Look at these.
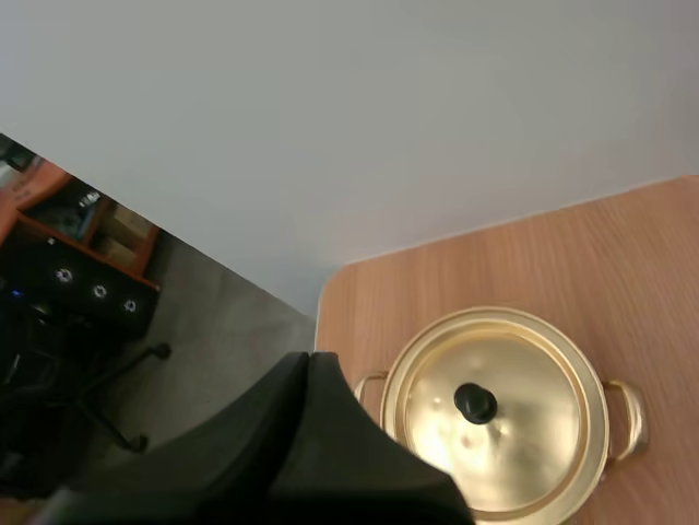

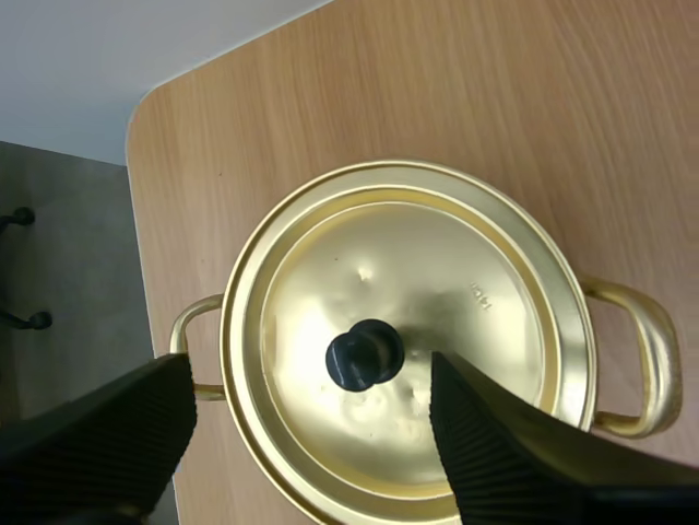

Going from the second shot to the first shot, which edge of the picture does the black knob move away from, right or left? left
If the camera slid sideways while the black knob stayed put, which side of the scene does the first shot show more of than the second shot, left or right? left
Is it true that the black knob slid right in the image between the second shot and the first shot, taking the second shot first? yes
